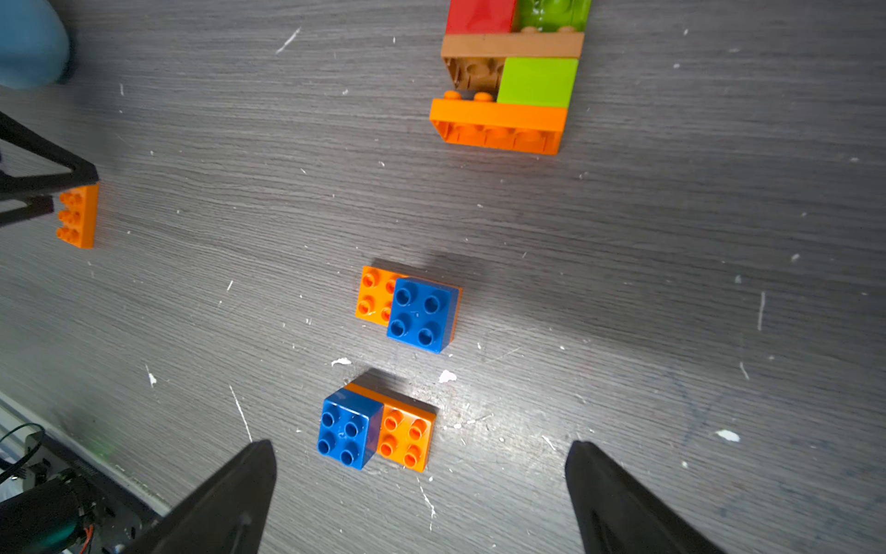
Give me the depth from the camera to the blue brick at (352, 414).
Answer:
~182mm
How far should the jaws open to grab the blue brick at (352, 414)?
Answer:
~35mm
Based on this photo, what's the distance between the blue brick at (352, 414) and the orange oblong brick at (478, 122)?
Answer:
~162mm
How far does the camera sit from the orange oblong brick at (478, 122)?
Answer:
~147mm
